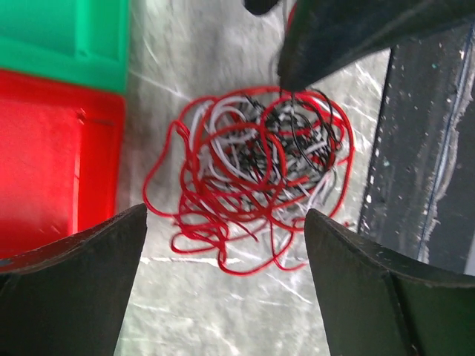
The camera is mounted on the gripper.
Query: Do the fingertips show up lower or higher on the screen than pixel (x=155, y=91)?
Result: lower
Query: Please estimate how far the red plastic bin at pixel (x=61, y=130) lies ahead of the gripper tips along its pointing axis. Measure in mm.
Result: approx. 59 mm
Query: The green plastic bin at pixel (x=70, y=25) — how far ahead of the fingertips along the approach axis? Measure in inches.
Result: approx. 4 in
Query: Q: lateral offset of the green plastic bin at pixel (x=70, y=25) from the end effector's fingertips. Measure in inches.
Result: 4 in left
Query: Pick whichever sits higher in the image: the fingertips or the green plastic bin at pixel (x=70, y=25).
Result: the green plastic bin at pixel (x=70, y=25)
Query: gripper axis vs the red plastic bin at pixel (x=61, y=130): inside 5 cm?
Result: no
